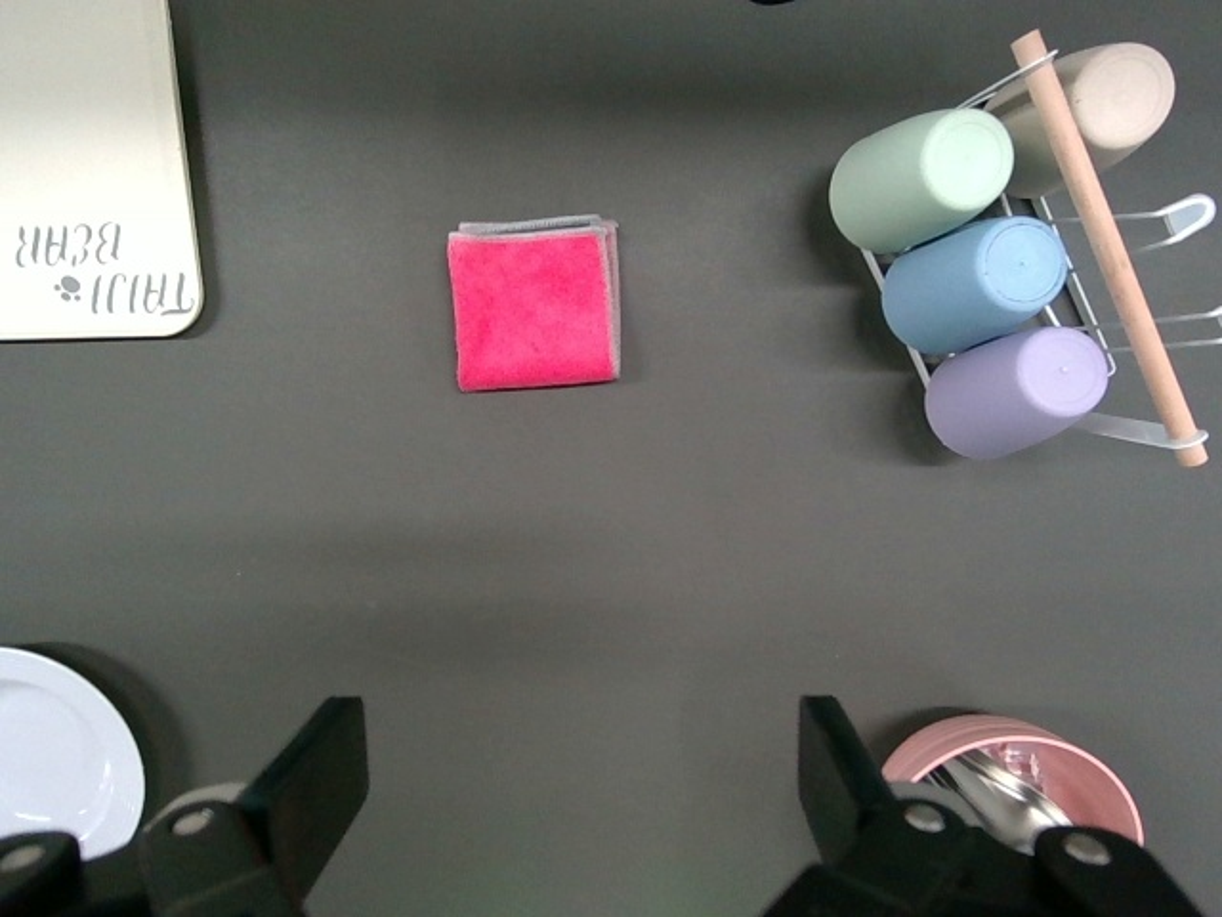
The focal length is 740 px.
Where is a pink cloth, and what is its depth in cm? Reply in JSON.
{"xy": [537, 287], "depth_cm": 53.6}
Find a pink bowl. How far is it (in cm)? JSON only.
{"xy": [1079, 782], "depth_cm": 55.9}
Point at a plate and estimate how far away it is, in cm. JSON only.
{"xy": [69, 755], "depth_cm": 62.2}
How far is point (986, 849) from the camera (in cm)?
10.3
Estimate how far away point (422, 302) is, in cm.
55.8
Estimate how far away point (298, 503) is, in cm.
58.8
